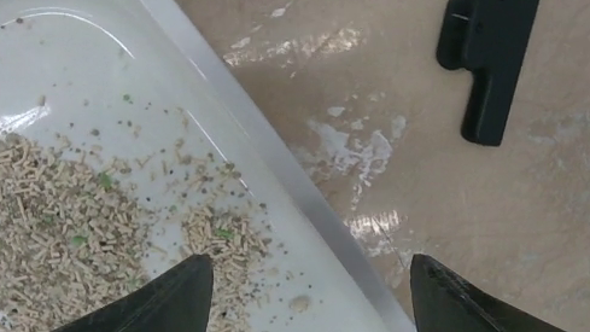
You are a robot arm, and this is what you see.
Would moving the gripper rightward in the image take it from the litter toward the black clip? yes
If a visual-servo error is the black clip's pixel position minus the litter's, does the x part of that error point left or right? right
